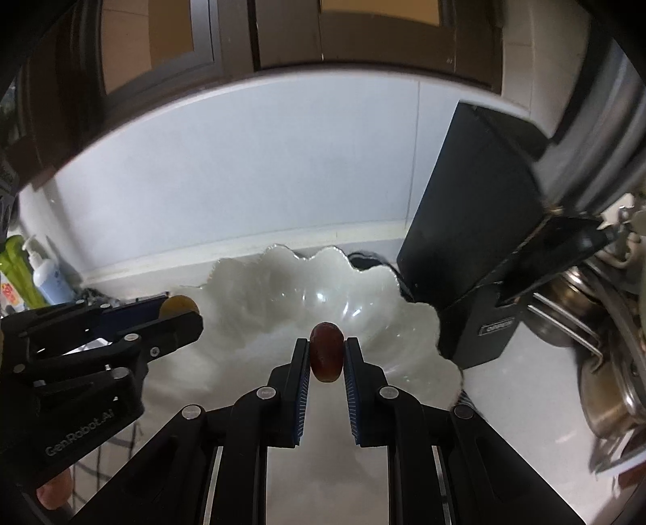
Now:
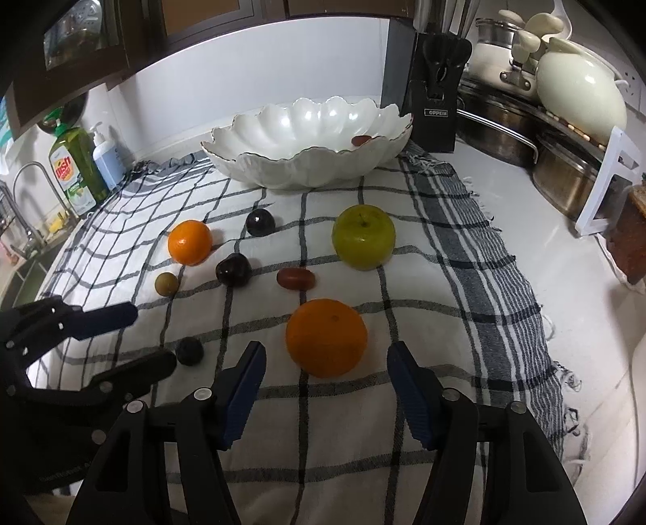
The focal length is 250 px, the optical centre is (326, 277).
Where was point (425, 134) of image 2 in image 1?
[470, 350]
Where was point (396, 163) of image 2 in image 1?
hidden
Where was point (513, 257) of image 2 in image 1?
out of view
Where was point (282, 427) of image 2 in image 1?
out of view
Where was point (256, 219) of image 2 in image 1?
out of view
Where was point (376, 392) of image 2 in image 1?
out of view
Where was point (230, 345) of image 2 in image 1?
out of view
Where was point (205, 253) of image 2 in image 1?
out of view
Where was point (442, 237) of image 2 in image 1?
out of view
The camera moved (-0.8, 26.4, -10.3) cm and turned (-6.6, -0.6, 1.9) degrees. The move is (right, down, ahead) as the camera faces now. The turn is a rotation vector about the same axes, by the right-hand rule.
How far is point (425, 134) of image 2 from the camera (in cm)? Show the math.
Same point in image 1: (470, 350)
Lens distortion: too large to triangulate
Depth ≈ 31.3 cm
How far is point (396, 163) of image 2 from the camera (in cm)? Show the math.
Same point in image 1: hidden, so can't triangulate
Depth ≈ 30.7 cm
